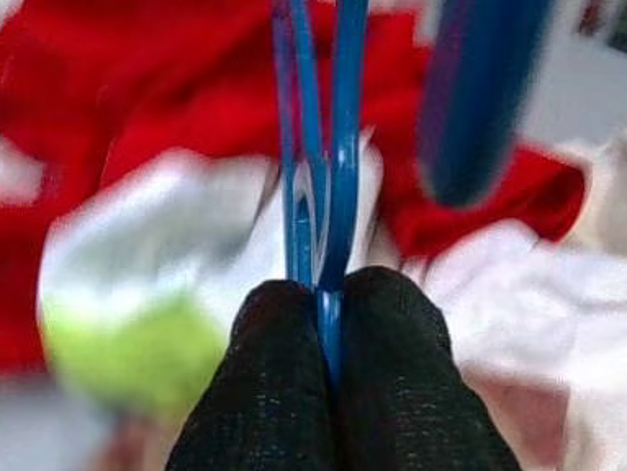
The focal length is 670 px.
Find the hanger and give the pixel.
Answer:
[349,95]

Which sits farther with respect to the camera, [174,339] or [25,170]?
[25,170]

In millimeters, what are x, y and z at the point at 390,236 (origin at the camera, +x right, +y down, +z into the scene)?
(35, 0, 309)

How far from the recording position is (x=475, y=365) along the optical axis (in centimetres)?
24.5

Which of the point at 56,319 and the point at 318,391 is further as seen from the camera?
the point at 56,319

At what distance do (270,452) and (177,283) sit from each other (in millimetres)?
198

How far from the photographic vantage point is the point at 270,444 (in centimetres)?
6.0

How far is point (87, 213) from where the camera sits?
266 mm

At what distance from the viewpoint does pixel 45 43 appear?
33.7cm

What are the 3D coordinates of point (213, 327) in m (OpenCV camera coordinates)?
(-0.036, 0.033, 0.233)

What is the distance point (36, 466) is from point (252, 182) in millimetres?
132

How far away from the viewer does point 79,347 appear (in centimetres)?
23.7

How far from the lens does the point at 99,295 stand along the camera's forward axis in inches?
9.85

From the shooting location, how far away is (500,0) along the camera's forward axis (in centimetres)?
6.9

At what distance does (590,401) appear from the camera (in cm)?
24.6

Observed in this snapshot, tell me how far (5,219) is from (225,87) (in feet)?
0.369

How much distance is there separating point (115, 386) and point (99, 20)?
0.219 meters

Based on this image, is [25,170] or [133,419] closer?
[133,419]
